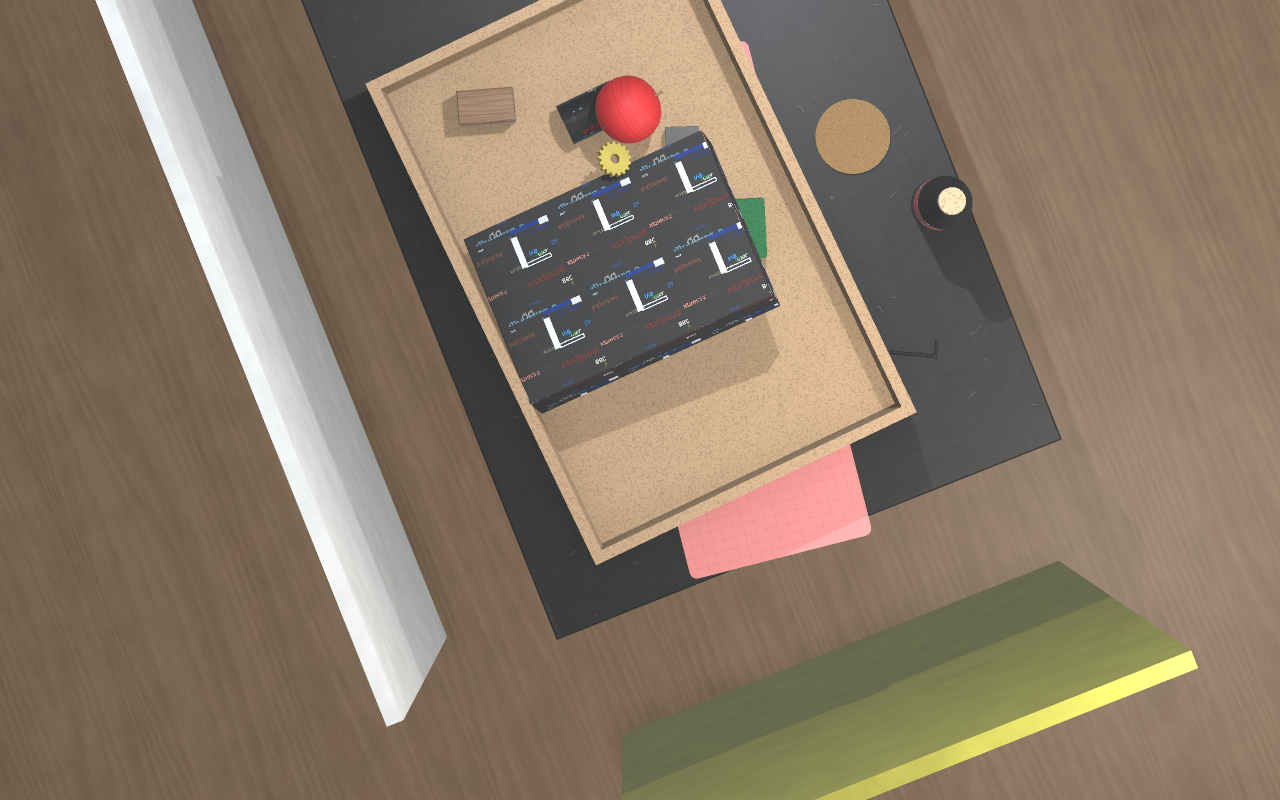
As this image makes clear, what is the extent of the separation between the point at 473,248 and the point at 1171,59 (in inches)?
54.28

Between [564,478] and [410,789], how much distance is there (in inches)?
46.23

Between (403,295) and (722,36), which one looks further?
(403,295)

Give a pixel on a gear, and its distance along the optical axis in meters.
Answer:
(607, 161), 4.596 meters

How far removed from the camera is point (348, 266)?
5.624 m

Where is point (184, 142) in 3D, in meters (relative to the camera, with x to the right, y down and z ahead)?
(-0.527, -0.298, 4.712)

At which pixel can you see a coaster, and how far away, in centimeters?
(852, 136), 469.2 centimeters

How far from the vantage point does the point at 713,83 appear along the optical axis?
184.67 inches

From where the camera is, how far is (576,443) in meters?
4.703

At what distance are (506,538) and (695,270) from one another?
114.3 cm

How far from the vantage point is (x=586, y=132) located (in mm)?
4652

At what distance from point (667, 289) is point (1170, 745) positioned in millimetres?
1416

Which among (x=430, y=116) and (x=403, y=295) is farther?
(x=403, y=295)

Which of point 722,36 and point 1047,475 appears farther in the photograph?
point 1047,475

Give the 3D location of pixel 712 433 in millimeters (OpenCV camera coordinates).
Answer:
(84, 39, 4703)

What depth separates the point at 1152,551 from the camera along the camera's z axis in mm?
5637

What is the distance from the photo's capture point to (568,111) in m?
4.646

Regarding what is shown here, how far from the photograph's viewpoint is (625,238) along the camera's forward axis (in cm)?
459.7

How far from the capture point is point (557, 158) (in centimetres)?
469.3
